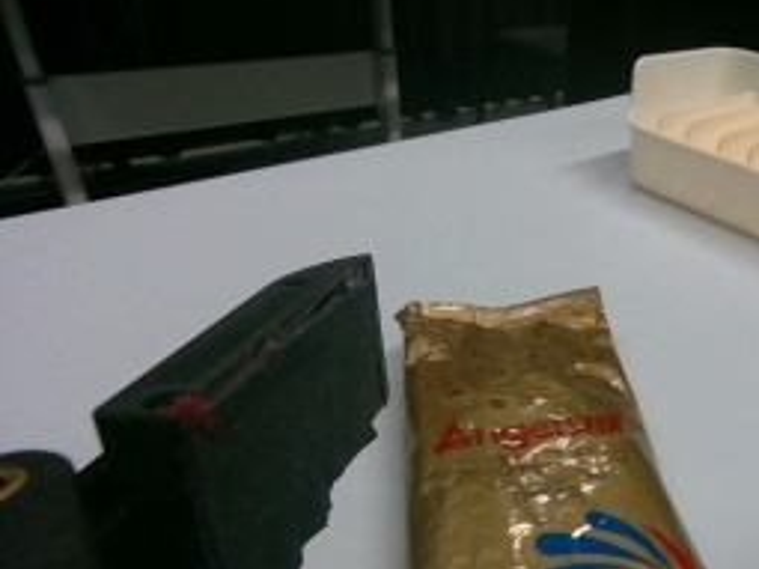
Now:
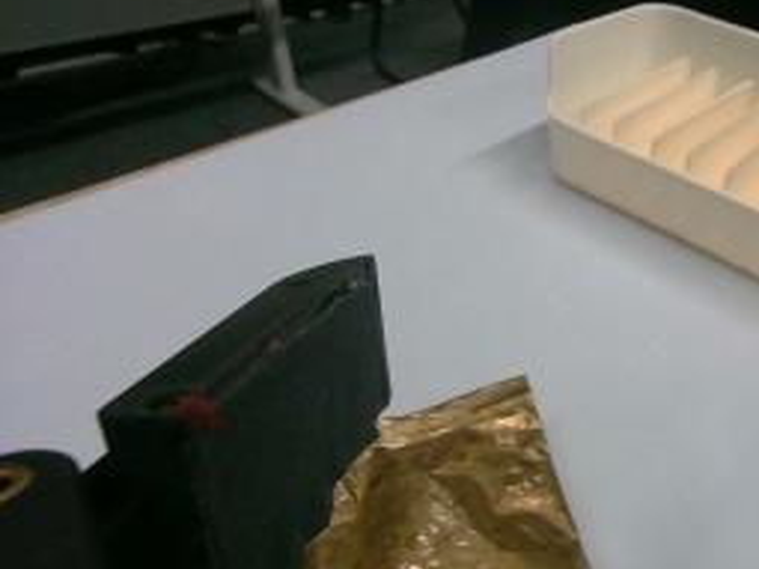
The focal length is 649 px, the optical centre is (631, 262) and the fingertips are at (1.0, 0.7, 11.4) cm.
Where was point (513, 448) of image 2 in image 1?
[583, 336]
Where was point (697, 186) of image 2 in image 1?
[756, 172]
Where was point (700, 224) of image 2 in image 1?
out of view
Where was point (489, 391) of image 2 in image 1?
[564, 298]
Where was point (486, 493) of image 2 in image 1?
[560, 359]
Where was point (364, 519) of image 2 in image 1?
[457, 364]
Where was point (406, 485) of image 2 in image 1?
[493, 349]
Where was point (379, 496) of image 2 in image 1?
[471, 350]
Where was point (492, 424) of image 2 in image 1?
[566, 319]
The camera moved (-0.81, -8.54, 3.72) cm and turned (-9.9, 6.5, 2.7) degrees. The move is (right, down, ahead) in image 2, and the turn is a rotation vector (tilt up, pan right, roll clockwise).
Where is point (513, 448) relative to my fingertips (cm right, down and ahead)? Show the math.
Match in image 1: (583, 336)
Lens distortion: small
With the camera's turn undone = (583, 336) rotated by (9.9, -6.5, -2.7) degrees = (509, 228)
Shift in y = 228 - 448 = -220 px
Pixels from centre = 228 - 262 = -34 px
Depth = (focal length * move down - pixels from centre * move ahead) / shift = (649 * (-8.54) - (-34) * 3.72) / (-220) = (-5542.46 - (-126.48)) / (-220) = -5415.98 / (-220) = 24.6 cm
Right of the camera = (x - centre x) * depth / focal length = (513 - 631) * 24.6 / 649 = -4.5 cm
Down from the camera = (y - centre y) * depth / focal length = (448 - 262) * 24.6 / 649 = 7.1 cm
Offset = (right, down, depth) - fingertips = (-4.5, 7.1, 24.6) - (1.0, 0.7, 11.4) = (-5.5, 6.4, 13.2) cm
Between the fingers? no
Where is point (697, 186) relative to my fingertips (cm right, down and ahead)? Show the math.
Match in image 1: (756, 172)
Lens distortion: small
With the camera's turn undone = (756, 172) rotated by (9.9, -6.5, -2.7) degrees = (677, 52)
Shift in y = 52 - 186 = -134 px
Pixels from centre = 52 - 262 = -210 px
Depth = (focal length * move down - pixels from centre * move ahead) / shift = (649 * (-8.54) - (-210) * 3.72) / (-134) = (-5542.46 - (-781.2)) / (-134) = -4761.26 / (-134) = 35.5 cm
Right of the camera = (x - centre x) * depth / focal length = (697 - 631) * 35.5 / 649 = 3.6 cm
Down from the camera = (y - centre y) * depth / focal length = (186 - 262) * 35.5 / 649 = -4.2 cm
Offset = (right, down, depth) - fingertips = (3.6, -4.2, 35.5) - (1.0, 0.7, 11.4) = (2.6, -4.9, 24.1) cm
Between the fingers? no
